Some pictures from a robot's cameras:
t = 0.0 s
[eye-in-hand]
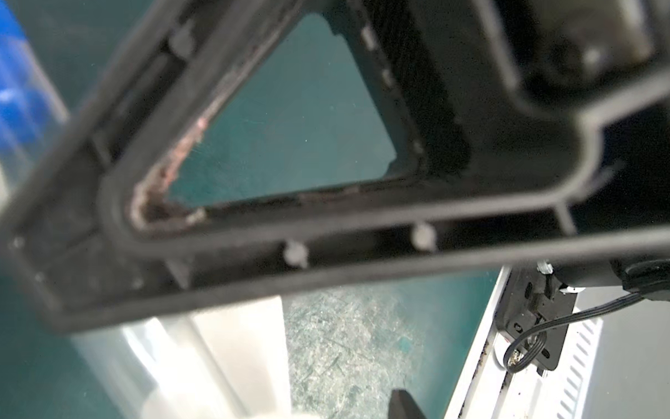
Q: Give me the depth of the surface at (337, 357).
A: 10.4 inches.
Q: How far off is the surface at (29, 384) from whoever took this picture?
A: 7.5 inches.
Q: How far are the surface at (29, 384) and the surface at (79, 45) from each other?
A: 7.6 inches.
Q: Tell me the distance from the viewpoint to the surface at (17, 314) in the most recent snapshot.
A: 7.6 inches.
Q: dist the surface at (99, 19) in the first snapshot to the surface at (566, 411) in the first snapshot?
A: 18.7 inches.
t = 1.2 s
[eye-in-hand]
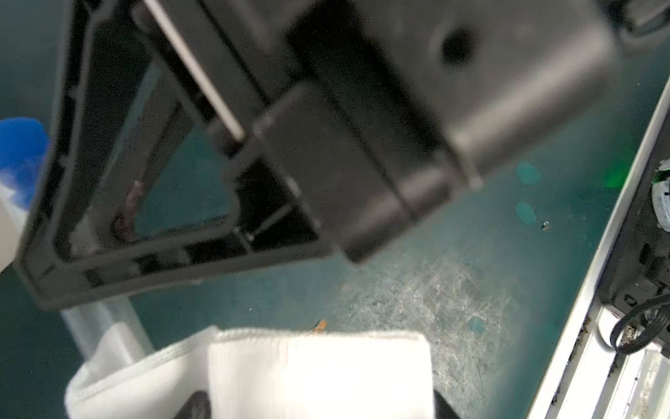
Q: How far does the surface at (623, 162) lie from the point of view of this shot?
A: 11.9 inches.
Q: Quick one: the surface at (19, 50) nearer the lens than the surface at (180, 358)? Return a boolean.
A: False
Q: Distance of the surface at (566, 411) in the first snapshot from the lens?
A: 13.5 inches.
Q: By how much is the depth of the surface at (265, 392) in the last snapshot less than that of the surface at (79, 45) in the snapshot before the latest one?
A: 5.9 inches.
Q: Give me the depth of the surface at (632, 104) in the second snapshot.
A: 12.3 inches.
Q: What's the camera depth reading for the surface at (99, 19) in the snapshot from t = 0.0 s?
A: 9.6 inches.
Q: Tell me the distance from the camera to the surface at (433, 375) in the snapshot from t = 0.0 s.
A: 11.6 inches.
